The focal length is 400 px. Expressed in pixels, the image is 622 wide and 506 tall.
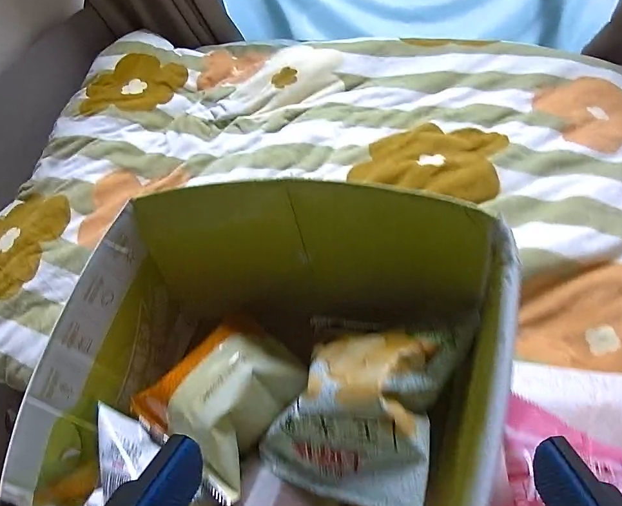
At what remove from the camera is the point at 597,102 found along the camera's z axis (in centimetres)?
65.2

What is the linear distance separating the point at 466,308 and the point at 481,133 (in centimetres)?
56.5

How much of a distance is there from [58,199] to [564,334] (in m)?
0.974

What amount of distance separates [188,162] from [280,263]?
0.653 meters

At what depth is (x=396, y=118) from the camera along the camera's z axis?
0.757 m

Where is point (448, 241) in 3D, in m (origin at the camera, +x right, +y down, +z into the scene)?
(0.071, -0.008, 0.199)

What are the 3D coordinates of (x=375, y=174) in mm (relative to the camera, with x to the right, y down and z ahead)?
(105, -134, 654)

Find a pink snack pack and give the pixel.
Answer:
[525,469]

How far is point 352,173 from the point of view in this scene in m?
0.670

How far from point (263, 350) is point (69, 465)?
166 millimetres

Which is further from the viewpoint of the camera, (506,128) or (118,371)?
(506,128)

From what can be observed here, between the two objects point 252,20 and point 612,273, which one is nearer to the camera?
point 612,273

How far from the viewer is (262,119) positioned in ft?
2.815

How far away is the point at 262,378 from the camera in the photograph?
232mm

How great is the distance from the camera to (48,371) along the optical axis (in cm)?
20.9

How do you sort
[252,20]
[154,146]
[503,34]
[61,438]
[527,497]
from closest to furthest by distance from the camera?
[527,497]
[61,438]
[154,146]
[503,34]
[252,20]

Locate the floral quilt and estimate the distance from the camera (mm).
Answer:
(590,179), 545 mm

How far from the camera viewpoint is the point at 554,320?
43.3cm

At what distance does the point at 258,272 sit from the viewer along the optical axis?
283 mm
